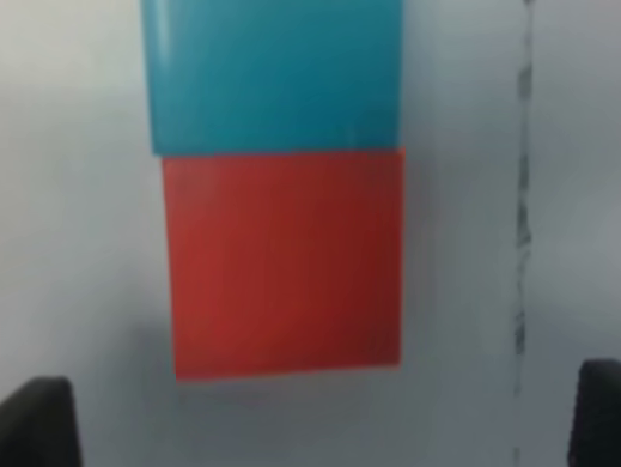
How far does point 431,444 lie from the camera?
0.574ft

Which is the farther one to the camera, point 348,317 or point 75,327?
point 75,327

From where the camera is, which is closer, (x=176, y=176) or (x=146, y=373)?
(x=176, y=176)

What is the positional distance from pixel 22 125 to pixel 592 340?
0.441 ft

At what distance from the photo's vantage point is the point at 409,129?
0.503 feet

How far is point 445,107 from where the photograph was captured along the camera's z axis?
153 millimetres

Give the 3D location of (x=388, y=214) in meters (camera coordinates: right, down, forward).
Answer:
(0.014, -0.003, 0.127)

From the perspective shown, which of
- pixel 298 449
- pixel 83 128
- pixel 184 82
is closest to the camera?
pixel 184 82

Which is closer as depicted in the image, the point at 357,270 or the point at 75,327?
the point at 357,270

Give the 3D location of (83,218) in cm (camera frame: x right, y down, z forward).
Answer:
(-4.7, -0.3, 14.9)

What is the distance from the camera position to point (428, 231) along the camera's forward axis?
16.0cm

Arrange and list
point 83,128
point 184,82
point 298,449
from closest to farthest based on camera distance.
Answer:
point 184,82 < point 83,128 < point 298,449

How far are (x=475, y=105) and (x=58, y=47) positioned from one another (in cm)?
8.5

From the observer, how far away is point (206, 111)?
118 mm

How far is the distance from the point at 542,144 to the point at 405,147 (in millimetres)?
30

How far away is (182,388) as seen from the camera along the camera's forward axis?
162mm

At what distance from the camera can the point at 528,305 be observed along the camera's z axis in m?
0.168

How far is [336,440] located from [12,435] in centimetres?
9.0

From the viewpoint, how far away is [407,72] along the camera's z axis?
0.493ft

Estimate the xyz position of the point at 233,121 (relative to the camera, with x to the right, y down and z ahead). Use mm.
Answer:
(-13, -18, 119)

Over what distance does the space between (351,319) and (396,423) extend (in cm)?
5.2

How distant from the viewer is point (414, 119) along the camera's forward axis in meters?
0.153

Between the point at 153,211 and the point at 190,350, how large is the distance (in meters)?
0.036
